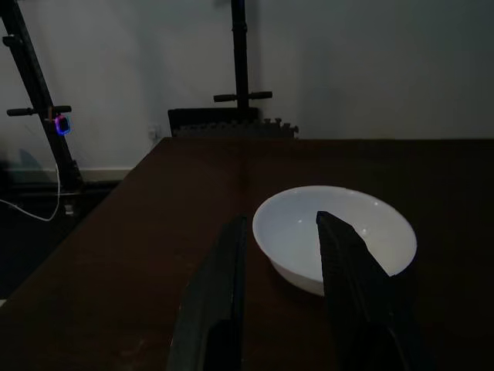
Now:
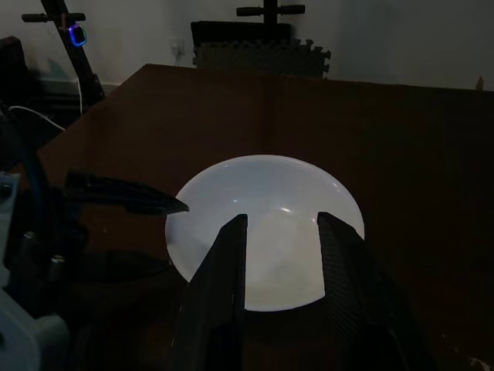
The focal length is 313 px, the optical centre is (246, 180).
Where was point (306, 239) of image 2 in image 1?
hidden
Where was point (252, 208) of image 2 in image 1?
[309, 227]
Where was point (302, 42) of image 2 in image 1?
[272, 121]
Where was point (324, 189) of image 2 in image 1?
[363, 206]
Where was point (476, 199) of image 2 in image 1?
[469, 206]
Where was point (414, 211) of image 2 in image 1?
[430, 218]
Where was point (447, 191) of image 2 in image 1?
[446, 204]
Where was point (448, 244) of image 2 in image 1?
[465, 237]
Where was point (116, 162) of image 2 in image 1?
[171, 210]
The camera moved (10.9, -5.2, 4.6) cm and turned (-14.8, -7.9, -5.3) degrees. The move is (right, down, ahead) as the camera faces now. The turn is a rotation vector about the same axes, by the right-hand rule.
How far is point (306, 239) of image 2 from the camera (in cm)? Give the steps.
In image 1: hidden, so can't triangulate
Depth by eye ≈ 25.9 cm
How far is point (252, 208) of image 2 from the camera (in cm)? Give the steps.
In image 1: (309, 227)
Lens distortion: small
With the camera's turn undone = (309, 227) rotated by (14.8, 7.9, 5.3) degrees = (354, 154)
Parallax in x = 354 - 252 = 102 px
Pixels from centre = 354 - 246 = 108 px
Depth = (focal length · move right - pixels from centre · move ahead) / parallax = (313 · 10.9 - 108 · 4.6) / 102 = (3411.7 - 496.8) / 102 = 2914.9 / 102 = 28.6 cm
